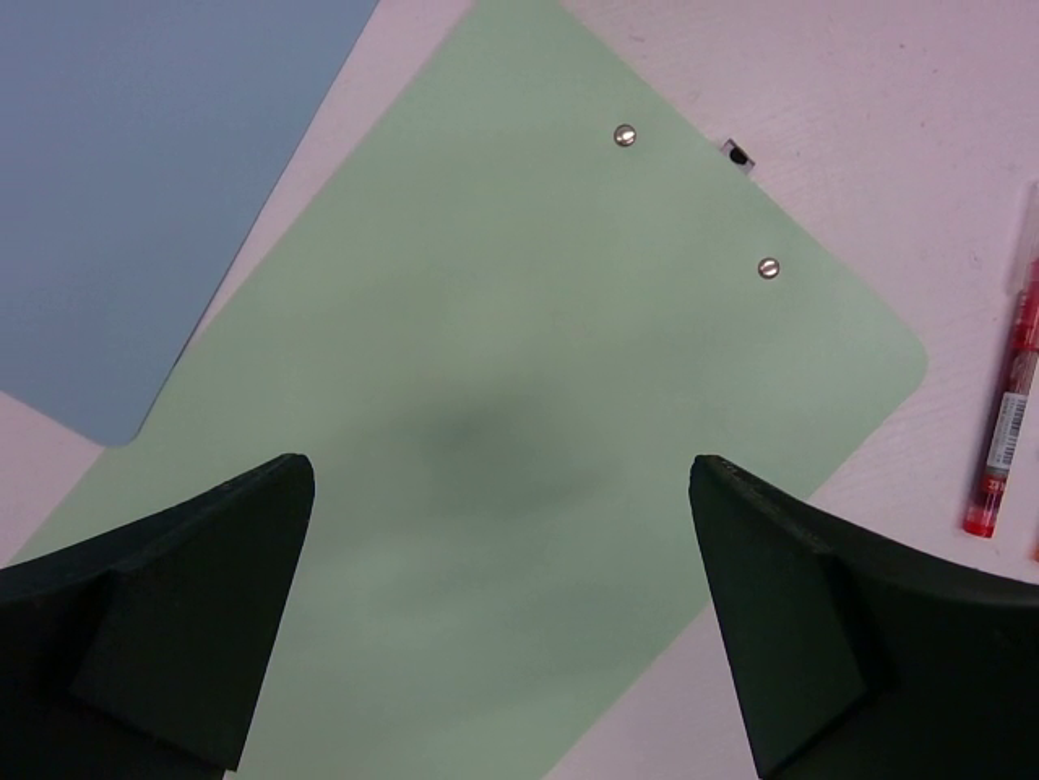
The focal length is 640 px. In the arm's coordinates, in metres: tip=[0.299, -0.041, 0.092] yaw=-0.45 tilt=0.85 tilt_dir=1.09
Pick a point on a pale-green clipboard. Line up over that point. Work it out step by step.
Pale-green clipboard: at (504, 332)
Spot straight below the gripper: (502, 431)
Gap right in the picture ≈ 0.001 m
Gap up in the picture ≈ 0.038 m
Picture right, in the arm's axes = (cos(yaw), sin(yaw)) = (cos(-0.45), sin(-0.45)) = (0.900, -0.435)
Picture up, in the arm's axes = (-sin(yaw), cos(yaw)) = (0.435, 0.900)
Move = gap right × picture right + gap up × picture up = 0.001 × (0.900, -0.435) + 0.038 × (0.435, 0.900) = (0.017, 0.034) m
Target = tip + move = (0.299, -0.041) + (0.017, 0.034) = (0.316, -0.007) m
Distance to move = √(0.017² + 0.034²) = 0.038 m
Already lined up (within 0.02 m)? 0.038 ≥ 0.02, so no
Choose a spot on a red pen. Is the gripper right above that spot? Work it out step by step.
Red pen: at (1015, 372)
Spot straight below the gripper: (502, 431)
Gap right in the picture ≈ 0.201 m
Gap up in the picture ≈ 0.021 m
Picture right, in the arm's axes = (cos(yaw), sin(yaw)) = (cos(-0.45), sin(-0.45)) = (0.900, -0.435)
Picture up, in the arm's axes = (-sin(yaw), cos(yaw)) = (0.435, 0.900)
Move = gap right × picture right + gap up × picture up = 0.201 × (0.900, -0.435) + 0.021 × (0.435, 0.900) = (0.190, -0.069) m
Target = tip + move = (0.299, -0.041) + (0.190, -0.069) = (0.489, -0.110) m
Distance to move = √(0.190² + (-0.069)²) = 0.202 m
Lined up (within 0.02 m)? 0.202 ≥ 0.02, so no
